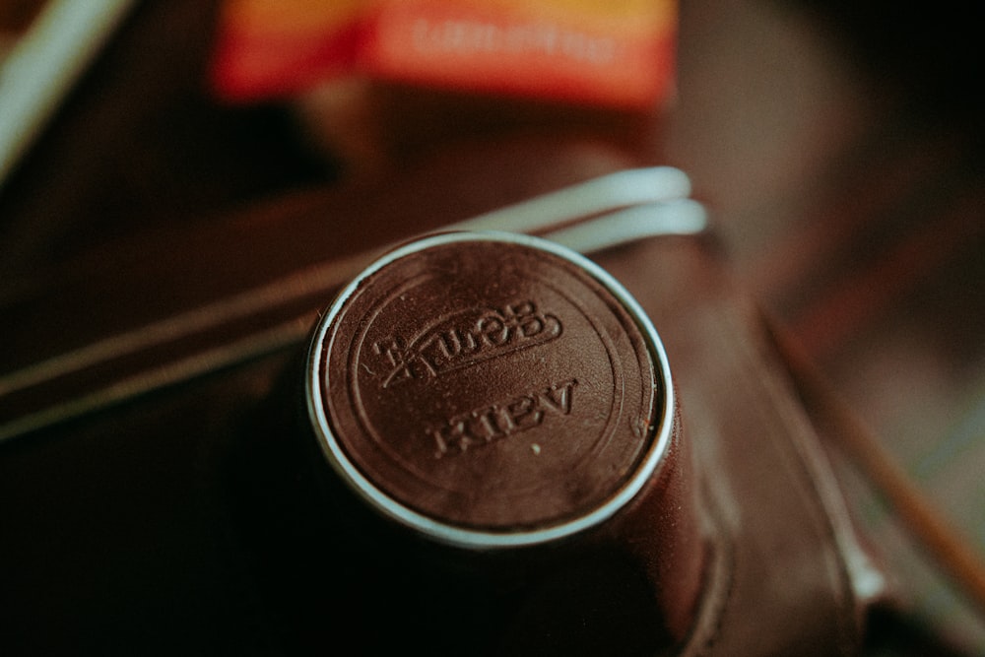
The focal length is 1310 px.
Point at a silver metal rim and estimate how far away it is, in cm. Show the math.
Pixel: (444, 527)
Opposite edges: (308, 406), (672, 412)
Size in pixels = √((672 − 308)² + (412 − 406)²) = 364 px
True size ≈ 5.4 cm
Distance from the camera = focal length × true size / size in pixels = 1310 × 5.4 / 364 = 19.4 cm
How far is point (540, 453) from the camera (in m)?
0.197
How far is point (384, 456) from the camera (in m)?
0.194
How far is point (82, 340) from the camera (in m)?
0.264
